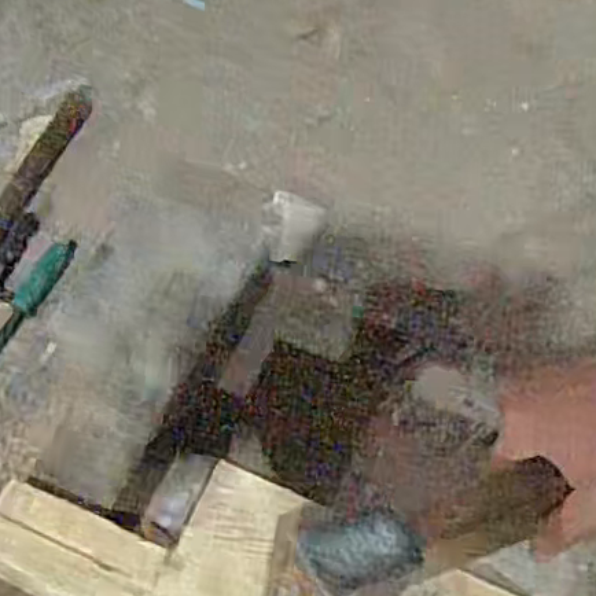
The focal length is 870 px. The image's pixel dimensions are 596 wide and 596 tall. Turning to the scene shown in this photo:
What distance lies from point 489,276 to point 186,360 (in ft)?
0.875

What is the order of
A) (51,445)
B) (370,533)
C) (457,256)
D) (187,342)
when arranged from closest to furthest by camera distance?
(370,533) < (51,445) < (187,342) < (457,256)

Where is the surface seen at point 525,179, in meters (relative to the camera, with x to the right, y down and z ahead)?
(0.200, -0.105, 0.768)

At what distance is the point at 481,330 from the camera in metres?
0.693

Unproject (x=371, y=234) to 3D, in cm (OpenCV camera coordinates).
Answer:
(6.1, -5.3, 72.3)

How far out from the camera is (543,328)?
2.286ft

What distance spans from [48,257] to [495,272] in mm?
370

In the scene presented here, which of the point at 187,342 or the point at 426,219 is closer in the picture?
the point at 187,342

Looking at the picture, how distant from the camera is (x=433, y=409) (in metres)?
0.651

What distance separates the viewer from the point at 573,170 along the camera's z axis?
0.776 meters

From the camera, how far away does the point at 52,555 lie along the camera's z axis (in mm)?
482

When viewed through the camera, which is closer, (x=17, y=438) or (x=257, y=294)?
(x=17, y=438)

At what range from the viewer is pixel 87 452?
56.1cm

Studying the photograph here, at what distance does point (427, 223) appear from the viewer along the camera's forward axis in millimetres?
732

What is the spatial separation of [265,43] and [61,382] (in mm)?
453

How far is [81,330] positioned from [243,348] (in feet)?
0.388

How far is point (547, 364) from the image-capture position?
67.9 cm

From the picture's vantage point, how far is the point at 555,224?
2.443 ft

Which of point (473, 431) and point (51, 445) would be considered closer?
point (51, 445)

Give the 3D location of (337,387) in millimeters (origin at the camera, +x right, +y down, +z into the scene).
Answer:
(29, 67, 650)

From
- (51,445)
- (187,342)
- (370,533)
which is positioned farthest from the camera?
(187,342)

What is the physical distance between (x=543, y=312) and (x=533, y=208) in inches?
3.97

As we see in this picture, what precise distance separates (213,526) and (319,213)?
317 mm
